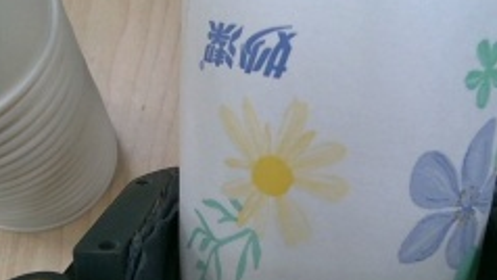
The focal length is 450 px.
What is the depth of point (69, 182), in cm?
17.5
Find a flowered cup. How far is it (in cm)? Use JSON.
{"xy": [356, 42], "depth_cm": 5.7}
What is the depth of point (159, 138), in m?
0.219
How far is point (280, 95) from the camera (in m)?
0.061
